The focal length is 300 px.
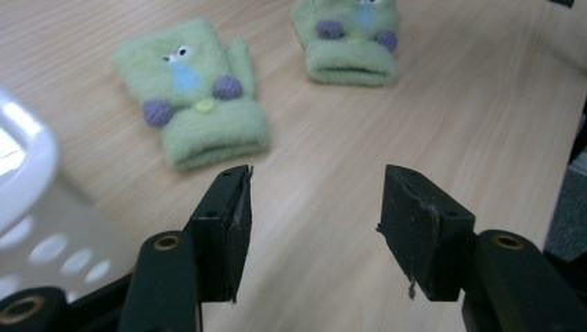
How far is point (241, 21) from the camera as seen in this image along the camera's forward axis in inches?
9.74

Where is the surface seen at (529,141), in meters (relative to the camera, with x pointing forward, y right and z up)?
(0.189, 0.149, 0.016)

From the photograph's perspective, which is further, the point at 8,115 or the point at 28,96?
the point at 28,96

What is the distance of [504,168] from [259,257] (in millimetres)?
152

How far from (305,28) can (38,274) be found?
0.700 ft

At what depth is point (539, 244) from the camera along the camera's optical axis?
15.2 cm

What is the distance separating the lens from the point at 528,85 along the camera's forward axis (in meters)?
0.218

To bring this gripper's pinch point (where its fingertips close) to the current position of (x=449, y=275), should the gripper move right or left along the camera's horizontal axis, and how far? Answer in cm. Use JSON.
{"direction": "right", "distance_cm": 2.8}

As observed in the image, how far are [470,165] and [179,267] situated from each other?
17.5 centimetres

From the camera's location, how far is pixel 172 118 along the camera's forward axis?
0.170 m

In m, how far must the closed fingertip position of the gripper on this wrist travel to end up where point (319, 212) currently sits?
0.046

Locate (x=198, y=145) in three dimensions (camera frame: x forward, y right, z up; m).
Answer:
(0.162, -0.051, 0.011)

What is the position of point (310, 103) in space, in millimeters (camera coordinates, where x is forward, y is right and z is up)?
(199, 11, 42)

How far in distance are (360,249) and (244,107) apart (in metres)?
0.103

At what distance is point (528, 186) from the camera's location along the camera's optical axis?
0.171 meters

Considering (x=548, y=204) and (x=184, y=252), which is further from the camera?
(x=548, y=204)

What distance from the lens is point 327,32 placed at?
210mm

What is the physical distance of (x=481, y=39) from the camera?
0.810ft

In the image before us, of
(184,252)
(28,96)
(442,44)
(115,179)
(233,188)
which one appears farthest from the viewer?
(442,44)

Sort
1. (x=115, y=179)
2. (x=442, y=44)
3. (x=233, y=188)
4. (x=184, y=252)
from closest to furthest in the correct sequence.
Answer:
(x=184, y=252) < (x=233, y=188) < (x=115, y=179) < (x=442, y=44)

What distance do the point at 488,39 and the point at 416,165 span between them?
0.511ft

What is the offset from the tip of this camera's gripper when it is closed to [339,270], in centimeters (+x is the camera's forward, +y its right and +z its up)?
(2.7, 1.2, -4.1)

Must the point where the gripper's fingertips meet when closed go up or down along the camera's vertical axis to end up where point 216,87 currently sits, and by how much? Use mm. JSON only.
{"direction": "up", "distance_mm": 54}

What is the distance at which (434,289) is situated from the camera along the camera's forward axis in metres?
0.074

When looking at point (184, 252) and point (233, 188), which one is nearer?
point (184, 252)

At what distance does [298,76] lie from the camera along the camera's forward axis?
0.213 meters

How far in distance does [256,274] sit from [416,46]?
0.689ft
